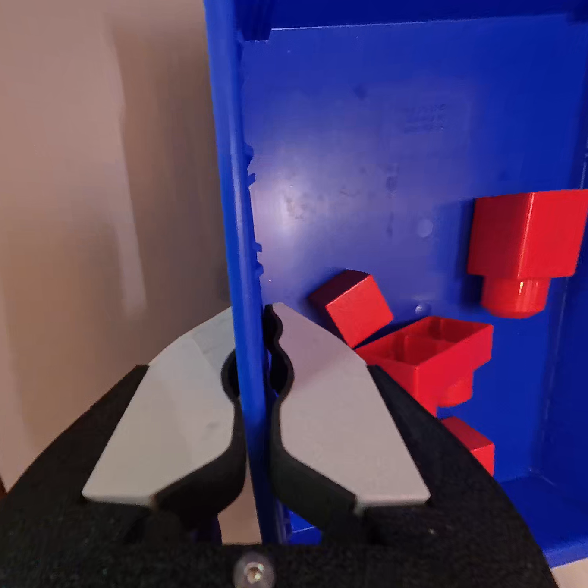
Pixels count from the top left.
Q: What's the distance to the spot at pixel (470, 193) from the camera position?
A: 19.3 cm
Q: The spot at pixel (563, 207) is less than 8.5 cm from camera, true? True or false?
A: false
Q: Depth reading at the spot at pixel (475, 42)?
A: 18.0 cm
Q: The spot at pixel (464, 134) vs the spot at pixel (124, 172): is the first one nearer the camera? True or false?
A: false
Q: What is the distance between the camera and the spot at pixel (369, 204)?
A: 17.9 cm
Q: how far the spot at pixel (124, 172) from the spot at pixel (470, 193)
A: 16.8 cm
Q: Quick check: how far is the spot at pixel (475, 42) from the spot at pixel (276, 193)?
A: 10.9 cm
